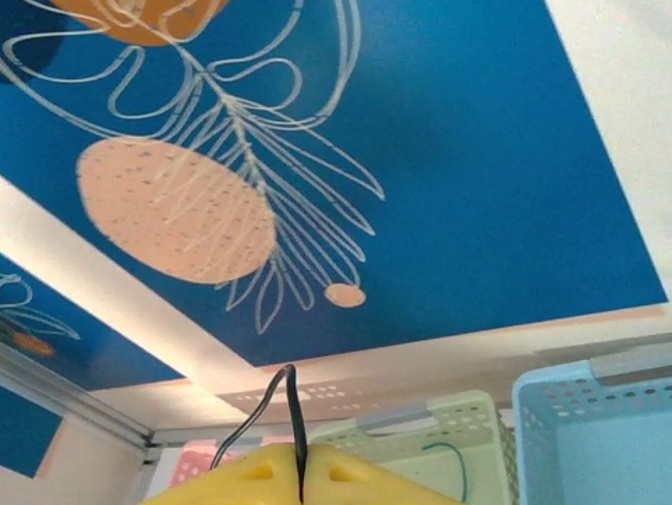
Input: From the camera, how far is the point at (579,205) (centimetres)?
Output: 35.4
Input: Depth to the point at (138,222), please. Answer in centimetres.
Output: 45.5
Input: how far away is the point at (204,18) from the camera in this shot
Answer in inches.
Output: 11.8
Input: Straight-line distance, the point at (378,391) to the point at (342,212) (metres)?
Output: 0.289
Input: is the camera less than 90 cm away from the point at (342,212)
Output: yes
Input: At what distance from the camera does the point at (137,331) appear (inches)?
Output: 24.4
